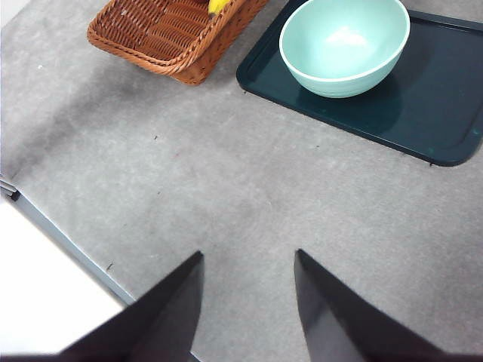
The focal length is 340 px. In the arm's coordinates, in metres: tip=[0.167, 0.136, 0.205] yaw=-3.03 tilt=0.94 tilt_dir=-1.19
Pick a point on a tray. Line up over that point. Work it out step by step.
Tray: at (423, 105)
Spot straight below the gripper: (323, 325)
Error right in the picture ≈ 0.114 m
Error up in the picture ≈ 0.191 m
Picture right, in the arm's axes = (cos(yaw), sin(yaw)) = (cos(-3.03), sin(-3.03)) = (-0.994, -0.111)
Picture up, in the arm's axes = (-sin(yaw), cos(yaw)) = (0.111, -0.994)
Move = error right × picture right + error up × picture up = 0.114 × (-0.994, -0.111) + 0.191 × (0.111, -0.994) = (-0.092, -0.203) m
Goal = tip + move = (0.167, 0.136) + (-0.092, -0.203) = (0.075, -0.067) m
Distance to move = √((-0.092)² + (-0.203)²) = 0.223 m
Lined up before moving (within 0.02 m)? 0.223 ≥ 0.02, so no
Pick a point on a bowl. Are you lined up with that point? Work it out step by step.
Bowl: at (343, 48)
Spot straight below the gripper: (323, 325)
Error right in the picture ≈ 0.053 m
Error up in the picture ≈ 0.278 m
Picture right, in the arm's axes = (cos(yaw), sin(yaw)) = (cos(-3.03), sin(-3.03)) = (-0.994, -0.111)
Picture up, in the arm's axes = (-sin(yaw), cos(yaw)) = (0.111, -0.994)
Move = error right × picture right + error up × picture up = 0.053 × (-0.994, -0.111) + 0.278 × (0.111, -0.994) = (-0.022, -0.282) m
Goal = tip + move = (0.167, 0.136) + (-0.022, -0.282) = (0.145, -0.146) m
Distance to move = √((-0.022)² + (-0.282)²) = 0.283 m
Lined up (within 0.02 m)? 0.283 ≥ 0.02, so no
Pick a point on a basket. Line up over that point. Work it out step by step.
Basket: at (173, 34)
Spot straight below the gripper: (323, 325)
Error right in the picture ≈ -0.166 m
Error up in the picture ≈ 0.381 m
Picture right, in the arm's axes = (cos(yaw), sin(yaw)) = (cos(-3.03), sin(-3.03)) = (-0.994, -0.111)
Picture up, in the arm's axes = (-sin(yaw), cos(yaw)) = (0.111, -0.994)
Move = error right × picture right + error up × picture up = -0.166 × (-0.994, -0.111) + 0.381 × (0.111, -0.994) = (0.207, -0.360) m
Goal = tip + move = (0.167, 0.136) + (0.207, -0.360) = (0.374, -0.224) m
Distance to move = √(0.207² + (-0.360)²) = 0.415 m
Lined up before moving (within 0.02 m)? 0.415 ≥ 0.02, so no
